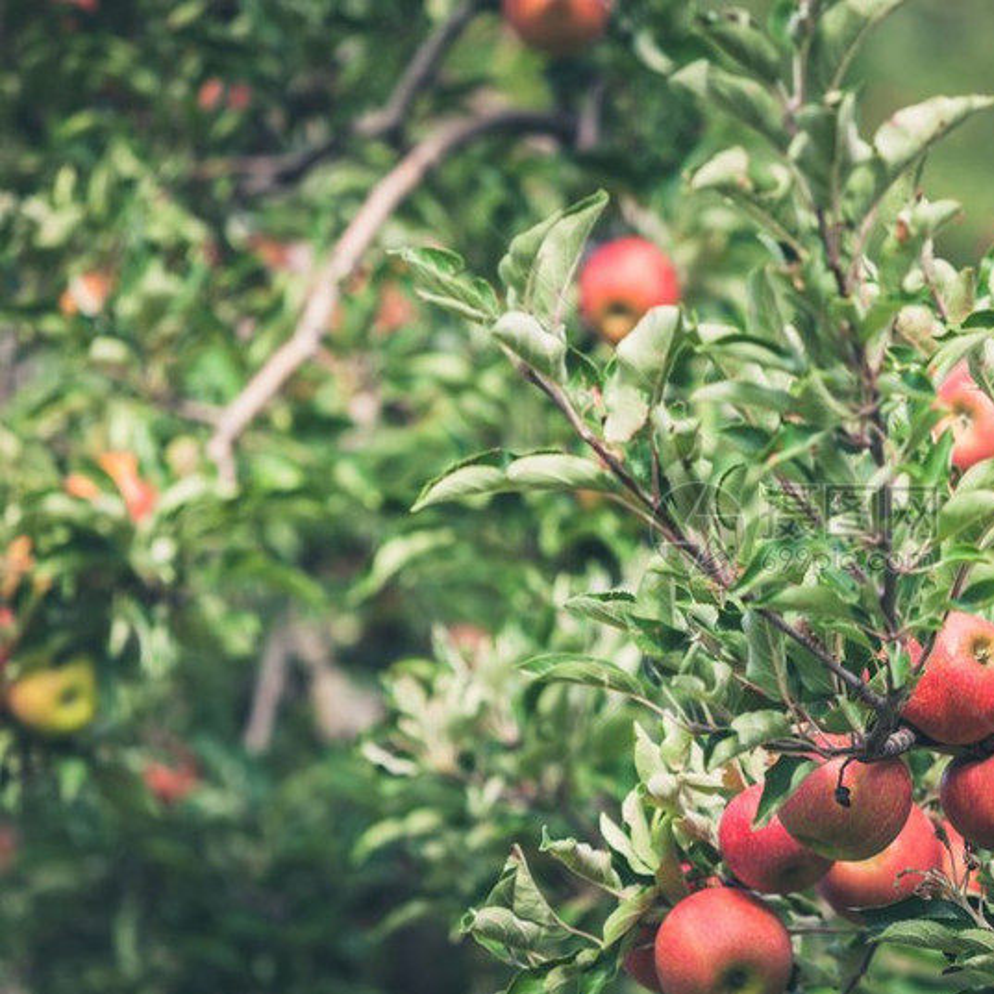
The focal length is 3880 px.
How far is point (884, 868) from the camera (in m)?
2.473
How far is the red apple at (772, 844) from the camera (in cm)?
244.0
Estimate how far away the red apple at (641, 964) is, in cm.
252.0
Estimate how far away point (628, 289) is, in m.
3.130
